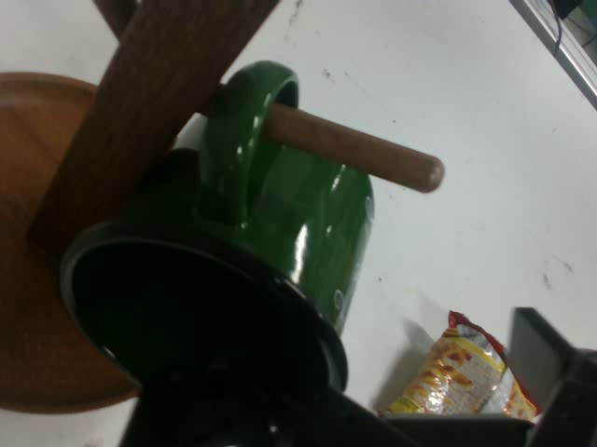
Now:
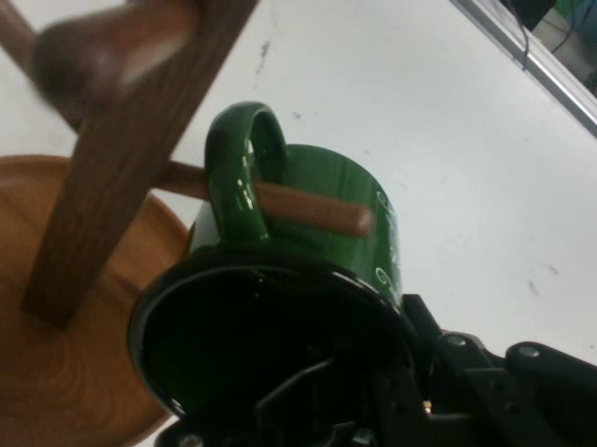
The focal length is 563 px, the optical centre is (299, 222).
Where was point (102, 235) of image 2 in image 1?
[131, 160]
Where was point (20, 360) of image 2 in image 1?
[20, 292]
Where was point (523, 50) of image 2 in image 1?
[555, 41]
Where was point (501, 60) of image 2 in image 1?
[537, 45]
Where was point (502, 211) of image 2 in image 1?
[523, 200]
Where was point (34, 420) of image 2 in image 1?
[30, 357]
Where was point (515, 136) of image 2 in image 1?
[543, 125]
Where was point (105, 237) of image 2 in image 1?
[134, 163]
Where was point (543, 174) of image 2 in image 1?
[567, 168]
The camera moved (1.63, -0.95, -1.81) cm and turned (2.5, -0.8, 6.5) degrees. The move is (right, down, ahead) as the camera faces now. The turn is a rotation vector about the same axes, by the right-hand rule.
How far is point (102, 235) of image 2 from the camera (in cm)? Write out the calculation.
Match in image 1: (131, 160)
Lens distortion: small
With the camera's turn undone = (131, 160) rotated by (-2.5, 0.8, -6.5) degrees = (136, 204)
Shift in x = 136 - 102 = 34 px
Pixels from centre = 136 - 299 = -163 px
Depth = (focal length * move right - pixels from centre * move ahead) / shift = (563 * 1.63 - (-163) * (-1.81)) / 34 = (917.69 - 295.03) / 34 = 622.66 / 34 = 18.3 cm
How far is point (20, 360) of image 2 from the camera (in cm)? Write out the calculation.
Match in image 1: (20, 292)
Lens distortion: small
With the camera's turn undone = (20, 292) rotated by (-2.5, 0.8, -6.5) degrees = (39, 347)
Shift in x = 39 - 20 = 19 px
Pixels from centre = 39 - 299 = -260 px
Depth = (focal length * move right - pixels from centre * move ahead) / shift = (563 * 1.63 - (-260) * (-1.81)) / 19 = (917.69 - 470.6) / 19 = 447.09 / 19 = 23.5 cm
